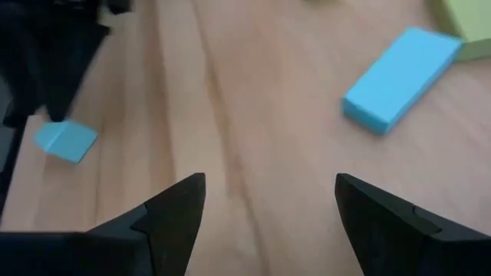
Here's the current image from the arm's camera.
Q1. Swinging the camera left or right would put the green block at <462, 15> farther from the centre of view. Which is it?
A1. left

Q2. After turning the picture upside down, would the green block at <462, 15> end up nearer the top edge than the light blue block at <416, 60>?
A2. no

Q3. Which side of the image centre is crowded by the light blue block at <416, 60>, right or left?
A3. right

